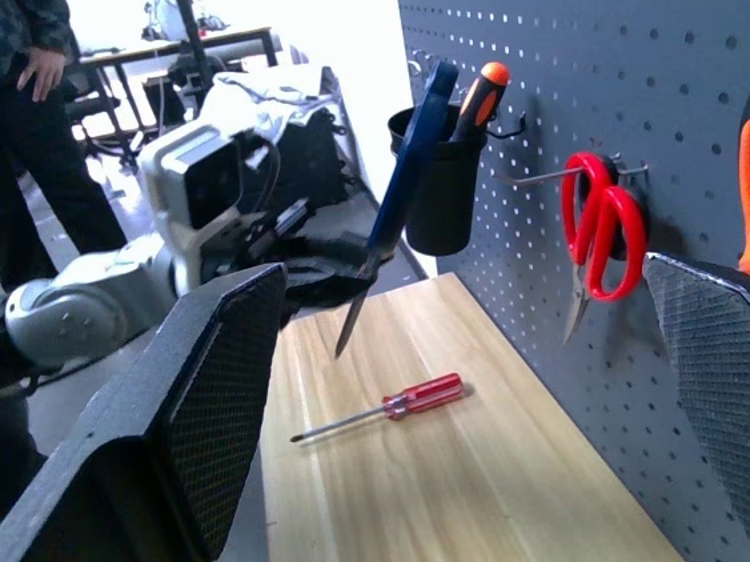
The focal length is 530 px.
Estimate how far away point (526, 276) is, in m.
0.499
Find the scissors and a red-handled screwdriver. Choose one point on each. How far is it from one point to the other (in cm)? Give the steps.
Scissors: pixel (610, 229), depth ≈ 29.9 cm
Red-handled screwdriver: pixel (418, 398), depth ≈ 53.2 cm
Difference in the image plane ≈ 19.9 cm
Depth difference = 53.2 - 29.9 = 23.3 cm
Straight-line distance = sqrt(difference in the image plane^2 + depth difference^2) = sqrt(19.9^2 + 23.3^2) = 30.6 cm
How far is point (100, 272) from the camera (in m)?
0.341
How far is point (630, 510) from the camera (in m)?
0.399
